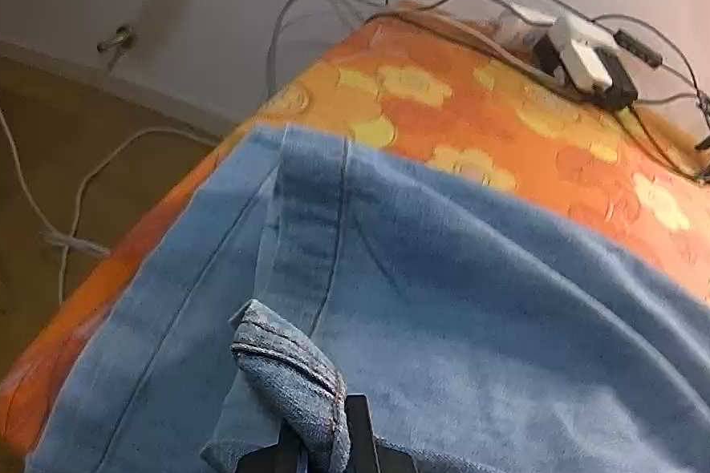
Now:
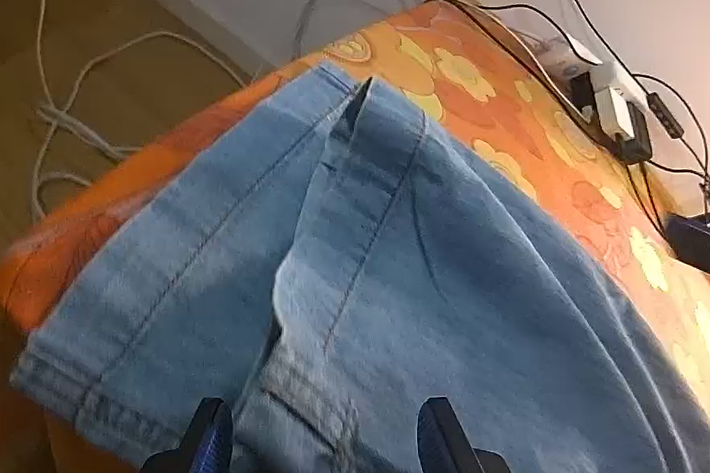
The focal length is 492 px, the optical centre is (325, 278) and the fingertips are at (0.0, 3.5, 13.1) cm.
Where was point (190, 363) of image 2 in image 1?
[161, 453]
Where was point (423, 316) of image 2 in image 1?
[398, 332]
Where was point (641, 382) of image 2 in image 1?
[664, 333]
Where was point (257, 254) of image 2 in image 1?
[214, 334]
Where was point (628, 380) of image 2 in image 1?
[646, 336]
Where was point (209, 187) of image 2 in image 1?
[160, 285]
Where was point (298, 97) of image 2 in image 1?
[235, 170]
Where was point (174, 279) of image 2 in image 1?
[139, 379]
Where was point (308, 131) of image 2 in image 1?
[249, 200]
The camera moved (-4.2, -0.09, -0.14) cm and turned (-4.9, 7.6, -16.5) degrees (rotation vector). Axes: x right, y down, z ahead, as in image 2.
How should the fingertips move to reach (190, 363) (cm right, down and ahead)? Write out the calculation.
Match in image 1: (161, 453)
Lens distortion: too large to triangulate
Depth by eye ≈ 13.9 cm
Right of the camera ≈ -4.0 cm
Down from the camera ≈ 2.5 cm
From the fingertips = (right, down, depth) - fingertips = (-4.0, 2.5, 13.9) - (0.0, 3.5, 13.1) = (-4.0, -1.0, 0.8) cm
Between the fingers? maybe
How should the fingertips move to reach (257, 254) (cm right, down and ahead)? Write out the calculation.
Match in image 1: (214, 334)
Lens distortion: small
Corrected for the turn = (214, 334) rotated by (4.9, -7.6, 16.5) degrees = (138, 249)
Disparity in x = 138 - 257 = -119 px
Pixels from centre = 138 - 325 = -187 px
Depth = (focal length × move right - pixels from centre × move ahead) / disparity = (492 × (-4.2) - (-187) × (-0.14)) / (-119) = (-2066.4 - 26.18) / (-119) = -2092.58 / (-119) = 17.6 cm
Right of the camera = (x - centre x) × depth / focal length = (257 - 325) × 17.6 / 492 = -2.4 cm
Down from the camera = (y - centre y) × depth / focal length = (254 - 278) × 17.6 / 492 = -0.9 cm
From the fingertips = (right, down, depth) - fingertips = (-2.4, -0.9, 17.6) - (0.0, 3.5, 13.1) = (-2.4, -4.4, 4.5) cm
Between the fingers? no
